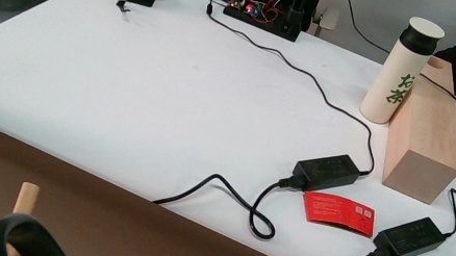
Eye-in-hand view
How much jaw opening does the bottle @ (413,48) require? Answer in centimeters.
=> 6.6 cm.
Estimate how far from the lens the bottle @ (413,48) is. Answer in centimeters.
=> 73.8 cm.
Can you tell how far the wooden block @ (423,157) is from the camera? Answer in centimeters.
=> 66.0 cm.
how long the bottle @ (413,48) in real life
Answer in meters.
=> 0.217 m.
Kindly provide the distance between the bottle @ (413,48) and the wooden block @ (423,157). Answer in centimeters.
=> 21.7 cm.
